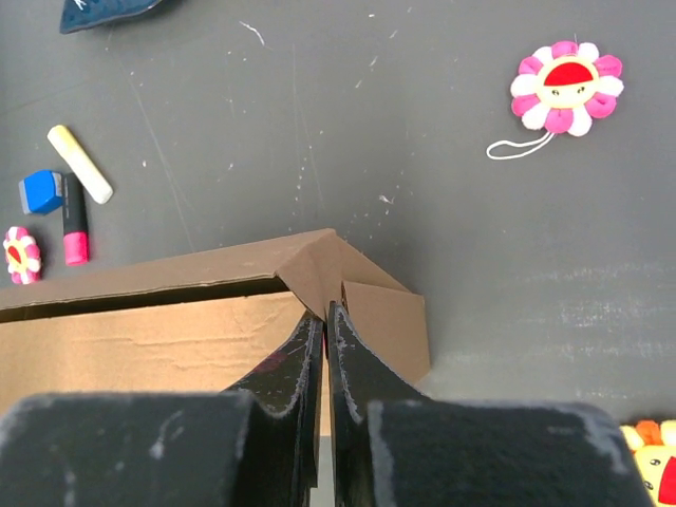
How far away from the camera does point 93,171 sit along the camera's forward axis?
459mm

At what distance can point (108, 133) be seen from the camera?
46.7cm

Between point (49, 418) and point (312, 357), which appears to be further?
point (312, 357)

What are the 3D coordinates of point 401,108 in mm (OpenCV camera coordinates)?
(54, -125, 346)

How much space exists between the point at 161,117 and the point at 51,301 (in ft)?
0.90

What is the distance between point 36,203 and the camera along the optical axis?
1.560ft

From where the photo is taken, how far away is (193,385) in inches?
7.33

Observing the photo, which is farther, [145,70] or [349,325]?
[145,70]

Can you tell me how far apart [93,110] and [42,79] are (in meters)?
0.10

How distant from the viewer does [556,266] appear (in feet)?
0.98

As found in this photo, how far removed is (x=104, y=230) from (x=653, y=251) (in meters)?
0.51

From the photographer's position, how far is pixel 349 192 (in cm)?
36.0

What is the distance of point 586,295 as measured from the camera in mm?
292

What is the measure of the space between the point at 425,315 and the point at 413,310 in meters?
0.04

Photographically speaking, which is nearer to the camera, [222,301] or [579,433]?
[579,433]

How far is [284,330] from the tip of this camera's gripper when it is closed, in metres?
0.03

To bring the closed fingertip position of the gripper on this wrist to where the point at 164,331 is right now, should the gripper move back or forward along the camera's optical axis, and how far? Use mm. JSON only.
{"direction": "forward", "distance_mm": 45}

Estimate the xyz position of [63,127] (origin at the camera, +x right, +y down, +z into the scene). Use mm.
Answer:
(-322, -153, 481)

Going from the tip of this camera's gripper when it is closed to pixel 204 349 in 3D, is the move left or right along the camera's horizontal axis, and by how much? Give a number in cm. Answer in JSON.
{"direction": "left", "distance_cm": 5.6}

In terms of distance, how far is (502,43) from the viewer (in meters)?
0.32

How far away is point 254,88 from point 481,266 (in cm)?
26.9

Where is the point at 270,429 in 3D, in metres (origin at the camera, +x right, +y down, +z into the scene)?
(-0.006, 0.016, 0.039)

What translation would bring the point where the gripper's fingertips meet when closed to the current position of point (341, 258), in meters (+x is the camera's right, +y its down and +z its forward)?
(0.005, -0.020, 0.040)

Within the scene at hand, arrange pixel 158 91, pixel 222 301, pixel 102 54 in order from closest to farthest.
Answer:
pixel 222 301
pixel 158 91
pixel 102 54

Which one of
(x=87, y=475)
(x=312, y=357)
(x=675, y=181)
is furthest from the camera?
(x=675, y=181)

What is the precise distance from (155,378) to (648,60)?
0.37 metres

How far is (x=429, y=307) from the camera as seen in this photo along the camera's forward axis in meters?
0.33
